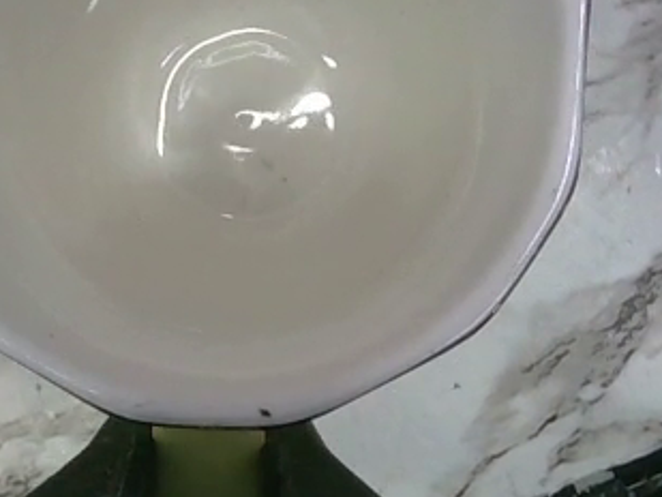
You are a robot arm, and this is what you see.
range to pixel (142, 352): 10 cm
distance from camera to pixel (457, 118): 11 cm
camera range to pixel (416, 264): 11 cm
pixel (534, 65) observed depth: 10 cm
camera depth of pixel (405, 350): 10 cm
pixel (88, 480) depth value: 10 cm
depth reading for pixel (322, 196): 12 cm
